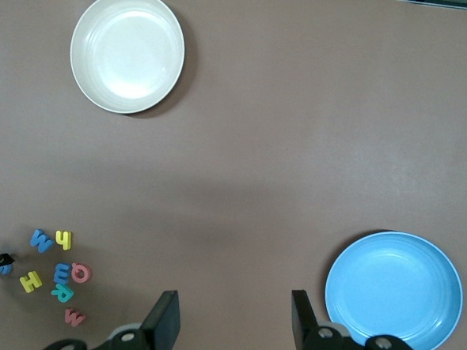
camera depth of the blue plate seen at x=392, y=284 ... 0.473 metres
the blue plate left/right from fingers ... 0.228 metres right
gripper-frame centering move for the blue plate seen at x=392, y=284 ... 0.228 metres right, then 0.122 metres down
